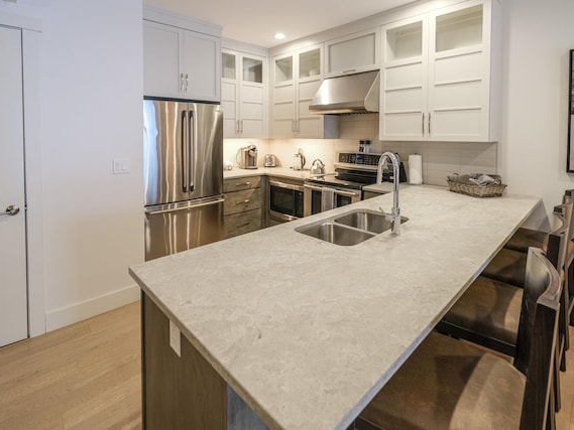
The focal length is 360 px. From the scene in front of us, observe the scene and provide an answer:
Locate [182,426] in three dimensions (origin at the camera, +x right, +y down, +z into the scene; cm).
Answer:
(-33, 67, 113)

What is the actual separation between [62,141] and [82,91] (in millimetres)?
396

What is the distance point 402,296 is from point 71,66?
2.67 metres

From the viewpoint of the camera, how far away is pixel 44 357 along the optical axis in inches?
90.1

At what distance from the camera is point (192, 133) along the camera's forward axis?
137 inches

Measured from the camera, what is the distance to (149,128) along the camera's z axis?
313 cm

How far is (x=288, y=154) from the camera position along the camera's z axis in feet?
16.8

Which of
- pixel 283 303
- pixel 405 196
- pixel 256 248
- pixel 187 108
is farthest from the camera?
pixel 187 108

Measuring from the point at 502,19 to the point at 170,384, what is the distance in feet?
11.5

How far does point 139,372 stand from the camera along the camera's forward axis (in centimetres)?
216

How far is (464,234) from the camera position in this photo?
1.81 metres

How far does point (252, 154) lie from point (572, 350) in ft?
12.7

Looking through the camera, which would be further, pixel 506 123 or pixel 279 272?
pixel 506 123

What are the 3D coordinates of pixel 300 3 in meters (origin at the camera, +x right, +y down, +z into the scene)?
(0.12, -1.90, 3.24)

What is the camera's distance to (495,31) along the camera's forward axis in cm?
286

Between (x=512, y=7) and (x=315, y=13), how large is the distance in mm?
1667

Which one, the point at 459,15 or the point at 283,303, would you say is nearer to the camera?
the point at 283,303

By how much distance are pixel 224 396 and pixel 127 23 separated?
2924 mm

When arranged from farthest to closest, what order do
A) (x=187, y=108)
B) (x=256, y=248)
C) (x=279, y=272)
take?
(x=187, y=108)
(x=256, y=248)
(x=279, y=272)

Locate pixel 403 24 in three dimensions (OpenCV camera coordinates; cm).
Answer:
(106, -174, 330)

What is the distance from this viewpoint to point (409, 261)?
143 centimetres

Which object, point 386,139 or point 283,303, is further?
point 386,139

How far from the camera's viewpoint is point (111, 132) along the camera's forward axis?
9.18 ft
